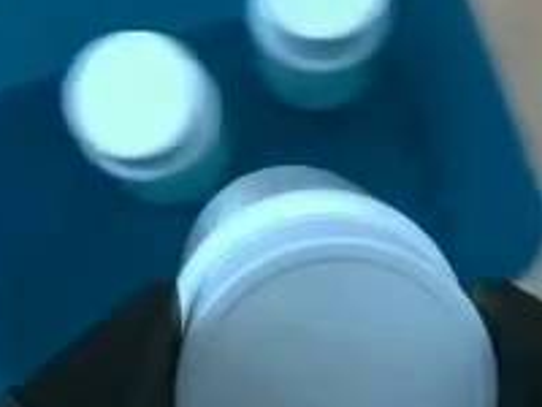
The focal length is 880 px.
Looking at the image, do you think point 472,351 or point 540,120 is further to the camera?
point 540,120

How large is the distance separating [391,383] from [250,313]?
1.7 cm

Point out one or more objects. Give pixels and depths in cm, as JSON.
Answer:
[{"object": "cap", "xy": [212, 397], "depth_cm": 9.4}]

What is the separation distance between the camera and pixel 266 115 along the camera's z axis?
0.31m

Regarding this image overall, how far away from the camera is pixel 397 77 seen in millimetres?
308

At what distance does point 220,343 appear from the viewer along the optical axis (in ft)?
0.31

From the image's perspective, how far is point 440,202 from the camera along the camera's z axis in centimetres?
30.2

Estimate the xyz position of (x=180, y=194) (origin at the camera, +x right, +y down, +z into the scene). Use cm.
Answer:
(-3.0, -0.3, 28.8)

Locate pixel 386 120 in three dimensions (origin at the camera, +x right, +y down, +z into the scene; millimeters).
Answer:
(40, -29, 306)

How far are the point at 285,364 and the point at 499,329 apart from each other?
23mm

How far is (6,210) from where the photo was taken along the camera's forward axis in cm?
30.3

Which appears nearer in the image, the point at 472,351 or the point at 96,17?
the point at 472,351

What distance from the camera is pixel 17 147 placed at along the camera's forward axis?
0.31 m

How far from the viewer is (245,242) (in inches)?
3.95

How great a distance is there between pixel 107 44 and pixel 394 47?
0.11 m

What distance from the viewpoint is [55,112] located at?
30.7 cm

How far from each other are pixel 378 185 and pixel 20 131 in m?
0.13
